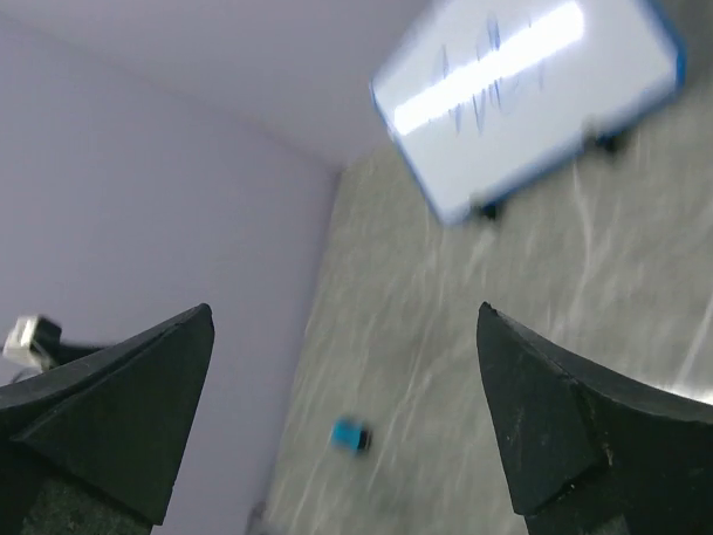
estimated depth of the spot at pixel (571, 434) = 81 mm
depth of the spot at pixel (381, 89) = 589 mm
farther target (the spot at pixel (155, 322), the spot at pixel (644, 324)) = the spot at pixel (155, 322)
